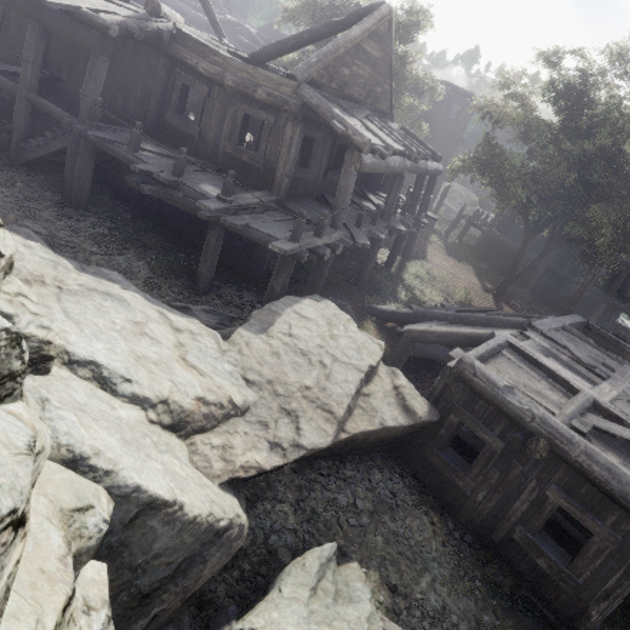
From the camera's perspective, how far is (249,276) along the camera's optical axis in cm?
1457

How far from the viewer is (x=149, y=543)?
480 cm

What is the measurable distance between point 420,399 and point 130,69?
13368mm

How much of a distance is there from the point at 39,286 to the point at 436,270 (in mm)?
20274

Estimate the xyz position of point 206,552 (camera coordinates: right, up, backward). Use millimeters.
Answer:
(-1257, -2801, -5432)

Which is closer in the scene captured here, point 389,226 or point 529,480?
point 529,480

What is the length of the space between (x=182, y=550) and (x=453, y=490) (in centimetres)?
625

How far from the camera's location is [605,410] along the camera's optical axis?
361 inches

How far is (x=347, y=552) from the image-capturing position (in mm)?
7651

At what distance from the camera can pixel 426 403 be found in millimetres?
9357

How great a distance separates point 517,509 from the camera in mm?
8387

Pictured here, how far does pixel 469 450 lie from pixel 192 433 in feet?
25.4

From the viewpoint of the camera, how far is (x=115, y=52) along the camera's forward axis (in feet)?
49.1

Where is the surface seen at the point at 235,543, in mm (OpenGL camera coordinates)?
(-993, -2909, -5826)

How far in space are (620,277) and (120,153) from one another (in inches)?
1082

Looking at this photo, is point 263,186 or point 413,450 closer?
point 413,450

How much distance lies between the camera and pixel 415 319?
15109mm

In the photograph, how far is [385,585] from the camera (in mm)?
7381

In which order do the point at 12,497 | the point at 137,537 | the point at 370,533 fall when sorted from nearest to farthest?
the point at 12,497 → the point at 137,537 → the point at 370,533

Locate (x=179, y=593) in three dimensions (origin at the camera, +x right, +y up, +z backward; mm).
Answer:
(-1503, -3136, -5192)

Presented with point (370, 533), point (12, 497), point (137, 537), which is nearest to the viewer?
point (12, 497)

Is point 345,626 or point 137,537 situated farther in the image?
point 345,626

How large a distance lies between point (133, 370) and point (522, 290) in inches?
1124
